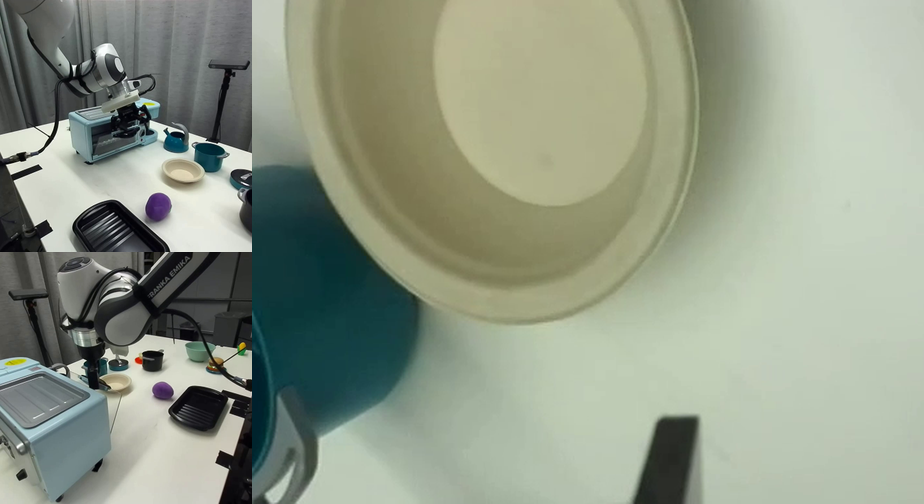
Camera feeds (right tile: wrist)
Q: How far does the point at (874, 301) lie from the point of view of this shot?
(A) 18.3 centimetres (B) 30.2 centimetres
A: (B)
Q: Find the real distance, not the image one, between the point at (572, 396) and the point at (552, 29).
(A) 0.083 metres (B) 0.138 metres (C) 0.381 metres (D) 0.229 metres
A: (B)
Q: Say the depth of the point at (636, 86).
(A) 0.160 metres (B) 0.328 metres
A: (B)
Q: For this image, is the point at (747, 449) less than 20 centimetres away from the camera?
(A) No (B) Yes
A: (A)
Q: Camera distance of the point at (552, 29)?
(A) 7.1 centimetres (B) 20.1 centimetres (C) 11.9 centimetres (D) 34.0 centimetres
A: (D)
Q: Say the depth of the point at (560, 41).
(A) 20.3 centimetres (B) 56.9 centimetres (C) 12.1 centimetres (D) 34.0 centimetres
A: (D)
